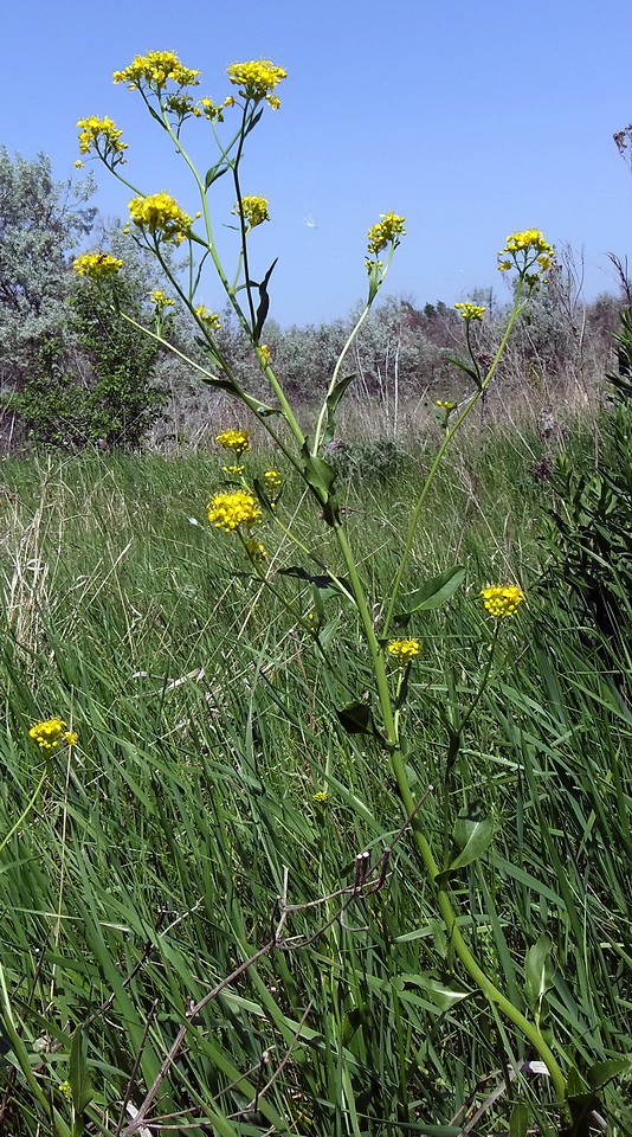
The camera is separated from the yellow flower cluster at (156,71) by 826mm.
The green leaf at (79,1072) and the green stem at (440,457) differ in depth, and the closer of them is the green leaf.
